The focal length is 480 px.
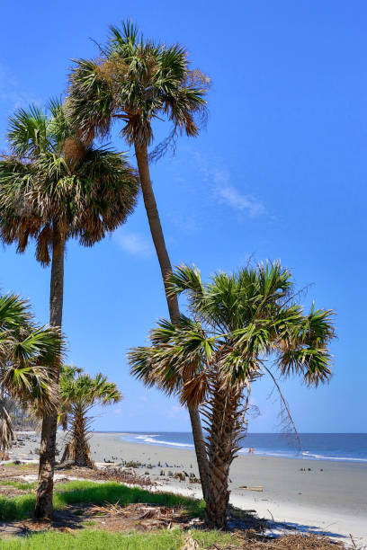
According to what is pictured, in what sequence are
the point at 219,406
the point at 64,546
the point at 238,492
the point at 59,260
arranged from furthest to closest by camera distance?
the point at 238,492, the point at 59,260, the point at 219,406, the point at 64,546

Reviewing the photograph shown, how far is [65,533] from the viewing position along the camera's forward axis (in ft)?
30.5

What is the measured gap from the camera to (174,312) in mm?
12281

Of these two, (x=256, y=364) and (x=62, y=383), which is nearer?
(x=256, y=364)

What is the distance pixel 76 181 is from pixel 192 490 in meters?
12.5

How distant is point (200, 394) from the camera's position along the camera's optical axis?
1024cm

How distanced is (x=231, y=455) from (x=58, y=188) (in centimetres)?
714

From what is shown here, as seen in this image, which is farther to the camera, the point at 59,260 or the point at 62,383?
the point at 62,383

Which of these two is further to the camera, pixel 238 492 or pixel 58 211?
pixel 238 492

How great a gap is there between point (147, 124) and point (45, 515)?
946 centimetres

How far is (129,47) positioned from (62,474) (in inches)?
592

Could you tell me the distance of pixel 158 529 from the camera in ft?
32.8

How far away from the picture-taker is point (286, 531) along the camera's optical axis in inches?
423

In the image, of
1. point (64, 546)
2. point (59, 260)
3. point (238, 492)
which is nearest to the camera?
point (64, 546)

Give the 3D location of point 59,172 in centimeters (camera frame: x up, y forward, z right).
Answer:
(247, 1156, -296)

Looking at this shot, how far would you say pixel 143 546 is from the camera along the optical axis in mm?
8180

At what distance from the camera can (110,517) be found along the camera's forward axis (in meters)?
11.3

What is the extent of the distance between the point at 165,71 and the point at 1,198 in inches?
207

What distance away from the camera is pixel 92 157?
40.5 ft

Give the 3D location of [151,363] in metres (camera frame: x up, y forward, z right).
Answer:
(-2.00, 10.91, -0.72)

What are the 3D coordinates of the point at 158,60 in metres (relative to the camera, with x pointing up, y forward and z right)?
(5.54, 12.47, -0.64)

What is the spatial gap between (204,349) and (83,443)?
1309cm

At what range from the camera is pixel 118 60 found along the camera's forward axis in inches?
476
